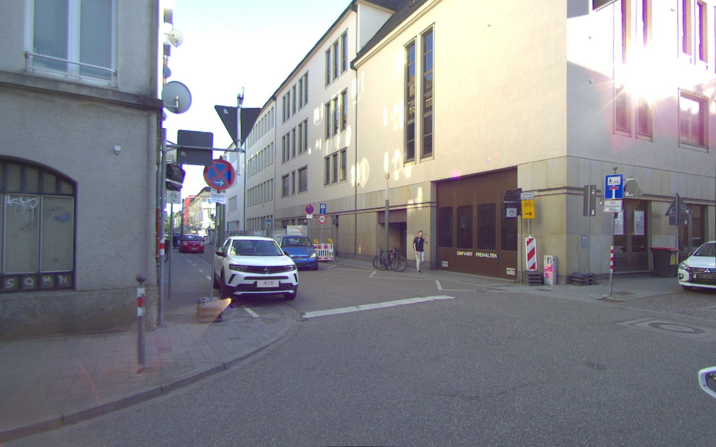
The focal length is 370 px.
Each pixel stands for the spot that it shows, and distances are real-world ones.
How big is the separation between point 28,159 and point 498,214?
13.8 meters

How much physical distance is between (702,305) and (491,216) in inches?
238

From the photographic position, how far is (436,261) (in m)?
17.6

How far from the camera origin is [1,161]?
529 centimetres

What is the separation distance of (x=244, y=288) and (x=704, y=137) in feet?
64.0

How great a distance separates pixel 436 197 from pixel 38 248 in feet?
49.1

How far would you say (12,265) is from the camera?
5.37 metres

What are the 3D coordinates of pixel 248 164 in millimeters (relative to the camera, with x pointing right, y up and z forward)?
(-15820, 8356, 51677)

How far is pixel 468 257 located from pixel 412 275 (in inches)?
142

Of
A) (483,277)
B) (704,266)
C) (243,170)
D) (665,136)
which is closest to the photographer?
(704,266)

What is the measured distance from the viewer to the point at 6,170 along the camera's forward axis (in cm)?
531

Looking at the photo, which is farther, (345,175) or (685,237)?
(345,175)

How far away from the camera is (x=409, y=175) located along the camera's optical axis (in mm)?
18892

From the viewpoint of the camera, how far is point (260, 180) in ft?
152

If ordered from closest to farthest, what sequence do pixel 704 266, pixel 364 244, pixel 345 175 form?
pixel 704 266 → pixel 364 244 → pixel 345 175

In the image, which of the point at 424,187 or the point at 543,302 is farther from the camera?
the point at 424,187

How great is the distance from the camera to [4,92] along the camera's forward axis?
202 inches

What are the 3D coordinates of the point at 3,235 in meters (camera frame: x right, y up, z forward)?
(-5.17, -0.13, 5.31)

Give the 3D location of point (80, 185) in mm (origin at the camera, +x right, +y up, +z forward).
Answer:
(-4258, 593, 5579)

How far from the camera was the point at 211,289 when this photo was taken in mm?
9899

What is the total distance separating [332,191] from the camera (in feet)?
89.0

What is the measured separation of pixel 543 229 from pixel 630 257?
410 cm

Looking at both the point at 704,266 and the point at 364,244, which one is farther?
the point at 364,244
